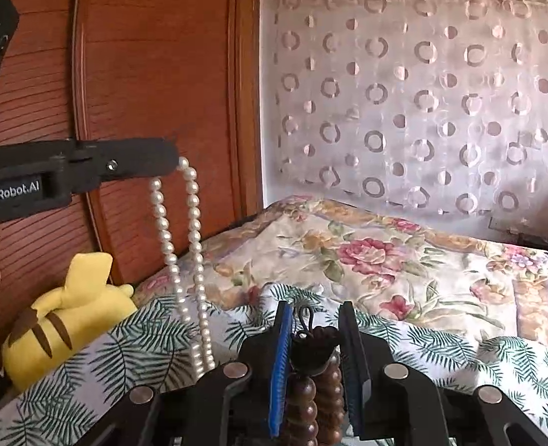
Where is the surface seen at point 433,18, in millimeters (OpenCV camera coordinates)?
(922, -1288, 1400)

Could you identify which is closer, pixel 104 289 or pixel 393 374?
pixel 393 374

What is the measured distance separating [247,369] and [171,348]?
36.1cm

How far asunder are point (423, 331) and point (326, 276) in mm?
376

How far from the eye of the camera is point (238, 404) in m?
0.070

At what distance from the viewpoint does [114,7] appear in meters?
0.690

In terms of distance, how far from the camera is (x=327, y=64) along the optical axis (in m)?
1.901

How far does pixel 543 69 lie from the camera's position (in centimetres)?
111.2

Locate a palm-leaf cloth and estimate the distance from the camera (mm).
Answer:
(442, 364), 585 mm

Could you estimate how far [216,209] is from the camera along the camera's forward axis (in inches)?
53.43

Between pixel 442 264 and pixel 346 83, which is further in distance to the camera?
pixel 346 83

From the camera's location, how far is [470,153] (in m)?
1.596

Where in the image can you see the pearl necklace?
(182,258)

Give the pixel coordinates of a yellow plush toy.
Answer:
[67, 319]

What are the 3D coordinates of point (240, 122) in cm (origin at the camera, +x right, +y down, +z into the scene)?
(-16.1, -45.2, 134.7)

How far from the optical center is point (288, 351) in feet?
0.302

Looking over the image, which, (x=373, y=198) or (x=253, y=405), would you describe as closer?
(x=253, y=405)

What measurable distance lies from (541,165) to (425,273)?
4.132 feet

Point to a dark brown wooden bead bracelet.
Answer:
(312,409)

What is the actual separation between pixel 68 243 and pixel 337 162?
70.19 inches

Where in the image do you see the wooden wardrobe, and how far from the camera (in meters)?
(157, 98), 0.966 meters

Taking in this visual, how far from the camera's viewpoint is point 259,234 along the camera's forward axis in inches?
48.44
